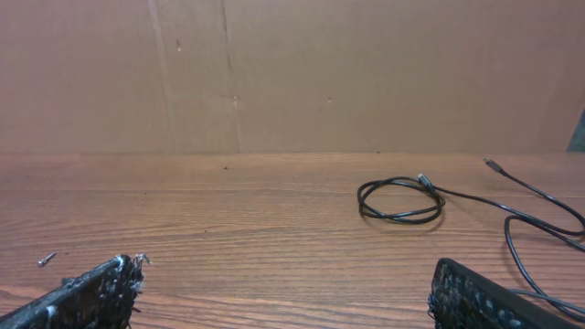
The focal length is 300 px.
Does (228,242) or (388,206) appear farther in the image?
(388,206)

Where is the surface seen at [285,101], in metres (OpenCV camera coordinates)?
(-0.009, -0.123, 0.602)

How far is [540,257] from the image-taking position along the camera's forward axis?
34.0cm

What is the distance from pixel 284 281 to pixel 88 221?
32.5 cm

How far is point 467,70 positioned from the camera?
21.31 inches

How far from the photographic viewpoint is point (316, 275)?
0.33m

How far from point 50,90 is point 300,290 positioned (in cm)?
69.0

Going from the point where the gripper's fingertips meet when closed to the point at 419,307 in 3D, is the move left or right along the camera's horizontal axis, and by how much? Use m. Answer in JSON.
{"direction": "right", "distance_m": 0.127}

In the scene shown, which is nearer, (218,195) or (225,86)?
(218,195)

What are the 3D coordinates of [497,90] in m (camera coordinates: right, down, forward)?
(0.388, -0.136, 0.549)

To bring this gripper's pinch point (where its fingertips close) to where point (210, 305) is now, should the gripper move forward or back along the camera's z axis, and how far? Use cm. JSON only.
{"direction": "forward", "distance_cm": 20.7}

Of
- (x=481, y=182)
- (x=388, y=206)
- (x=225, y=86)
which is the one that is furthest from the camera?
(x=225, y=86)

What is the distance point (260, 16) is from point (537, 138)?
585 millimetres

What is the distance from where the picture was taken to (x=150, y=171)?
1.939 ft

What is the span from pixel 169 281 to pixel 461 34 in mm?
595

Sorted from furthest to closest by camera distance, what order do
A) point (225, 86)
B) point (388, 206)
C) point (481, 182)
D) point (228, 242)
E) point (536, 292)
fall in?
point (225, 86) → point (481, 182) → point (388, 206) → point (228, 242) → point (536, 292)

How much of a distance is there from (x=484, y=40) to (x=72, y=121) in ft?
2.81

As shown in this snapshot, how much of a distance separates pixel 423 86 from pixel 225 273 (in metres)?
0.48

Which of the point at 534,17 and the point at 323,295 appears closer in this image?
the point at 323,295

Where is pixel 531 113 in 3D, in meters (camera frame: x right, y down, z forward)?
(0.461, -0.094, 0.561)

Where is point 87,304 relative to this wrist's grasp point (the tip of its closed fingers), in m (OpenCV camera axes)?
(-0.047, -0.002, -0.026)

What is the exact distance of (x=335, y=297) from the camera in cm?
30.4

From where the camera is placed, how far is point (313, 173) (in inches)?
21.83

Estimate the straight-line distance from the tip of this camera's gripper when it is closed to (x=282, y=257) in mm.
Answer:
278

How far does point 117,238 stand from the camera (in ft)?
1.33

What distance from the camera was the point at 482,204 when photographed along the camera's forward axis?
0.44 metres

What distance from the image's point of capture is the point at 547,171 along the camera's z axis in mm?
517
